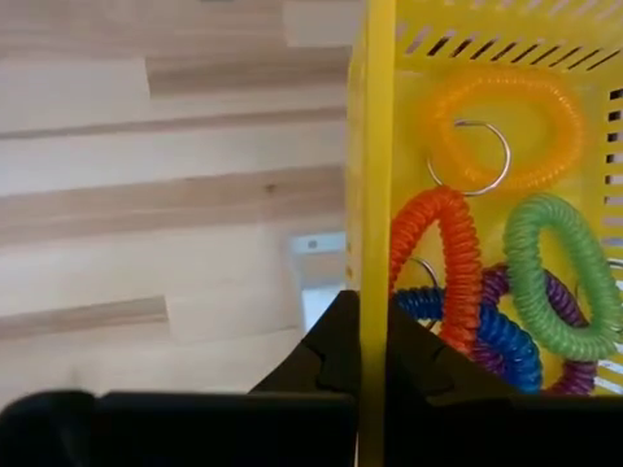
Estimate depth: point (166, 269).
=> Point (166, 269) sits about 33.4 centimetres away.
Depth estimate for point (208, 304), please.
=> Depth: 34.4 centimetres.
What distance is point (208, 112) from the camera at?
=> Roughly 31.4 centimetres from the viewpoint.
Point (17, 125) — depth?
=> About 29.9 centimetres from the camera.
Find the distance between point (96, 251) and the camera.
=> Close to 32.4 centimetres.
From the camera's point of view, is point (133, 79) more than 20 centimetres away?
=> yes
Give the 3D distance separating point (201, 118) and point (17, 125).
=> 12.7 centimetres
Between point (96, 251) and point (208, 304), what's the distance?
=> About 9.4 centimetres.
